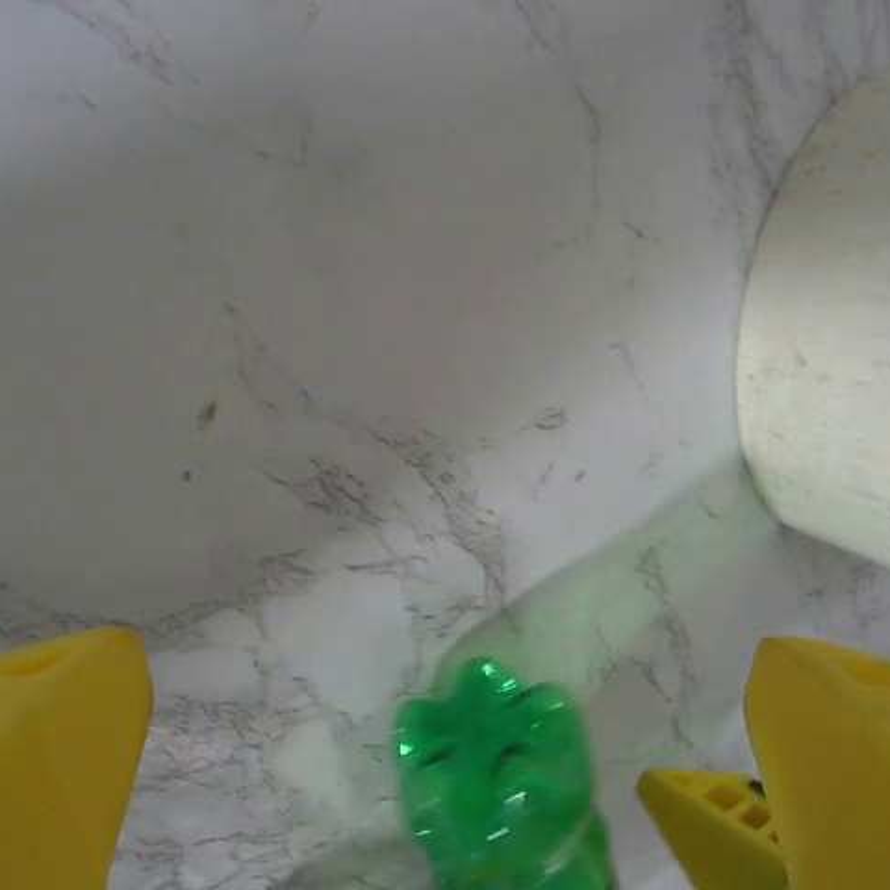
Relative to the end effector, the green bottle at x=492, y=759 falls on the right.
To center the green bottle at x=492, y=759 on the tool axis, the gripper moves 0.5 in to the right and 4.1 in down.
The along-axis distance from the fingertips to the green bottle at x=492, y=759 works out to 2.6 in.
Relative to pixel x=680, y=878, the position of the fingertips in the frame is higher.
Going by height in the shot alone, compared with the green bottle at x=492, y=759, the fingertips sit higher.
